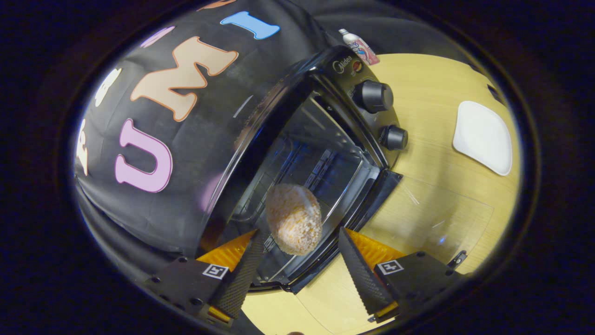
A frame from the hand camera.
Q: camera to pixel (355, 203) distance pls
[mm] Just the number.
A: 183
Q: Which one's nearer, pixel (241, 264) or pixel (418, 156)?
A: pixel (241, 264)
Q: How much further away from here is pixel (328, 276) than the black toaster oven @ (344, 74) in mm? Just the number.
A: 92
